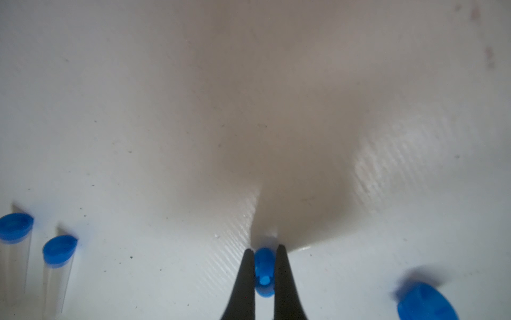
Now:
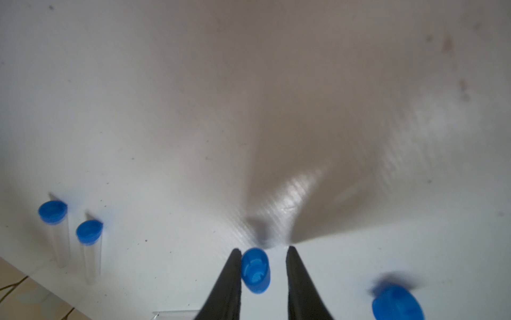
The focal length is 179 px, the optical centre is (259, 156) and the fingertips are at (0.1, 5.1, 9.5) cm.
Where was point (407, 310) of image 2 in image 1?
[437, 309]
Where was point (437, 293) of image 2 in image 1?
[466, 287]
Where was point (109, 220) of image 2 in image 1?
[87, 234]
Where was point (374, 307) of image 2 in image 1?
[400, 312]
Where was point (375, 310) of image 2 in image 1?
[402, 314]
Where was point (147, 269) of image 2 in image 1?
[127, 296]
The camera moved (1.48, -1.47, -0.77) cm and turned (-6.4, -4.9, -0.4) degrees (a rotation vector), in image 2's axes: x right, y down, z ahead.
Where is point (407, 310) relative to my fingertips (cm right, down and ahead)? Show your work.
Match in image 1: (437, 309)
Lens distortion: small
With the camera's turn undone = (437, 309) rotated by (6.4, 4.9, 0.4) degrees = (451, 290)
Disparity in x = 451 − 407 = 44 px
Pixels from centre = 451 − 259 = 192 px
Depth = (focal length × move right − pixels from centre × move ahead) ÷ disparity = (179 × 1.48 − 192 × (-0.77)) ÷ 44 = (264.92 − (-147.84)) ÷ 44 = 412.76 ÷ 44 = 9.4 cm
Right of the camera ≈ 7.7 cm
Down from the camera ≈ 7.5 cm
From the fingertips = (right, down, depth) − fingertips = (7.7, 7.5, 9.4) − (0.1, 5.1, 9.5) = (7.6, 2.4, -0.1) cm
Is that point where the fingertips would close? no
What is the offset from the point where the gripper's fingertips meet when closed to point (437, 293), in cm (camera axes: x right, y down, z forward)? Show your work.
Match in image 1: (466, 287)
Lens distortion: small
With the camera's turn undone = (466, 287) rotated by (6.4, 4.9, 0.4) degrees = (486, 272)
Disparity in x = 486 − 437 = 49 px
Pixels from centre = 486 − 259 = 227 px
Depth = (focal length × move right − pixels from centre × move ahead) ÷ disparity = (179 × 1.48 − 227 × (-0.77)) ÷ 49 = (264.92 − (-174.79)) ÷ 49 = 439.71 ÷ 49 = 9.0 cm
Right of the camera ≈ 8.9 cm
Down from the camera ≈ 6.4 cm
From the fingertips = (right, down, depth) − fingertips = (8.9, 6.4, 9.0) − (0.1, 5.1, 9.5) = (8.8, 1.3, -0.5) cm
Is that point where the fingertips would close? no
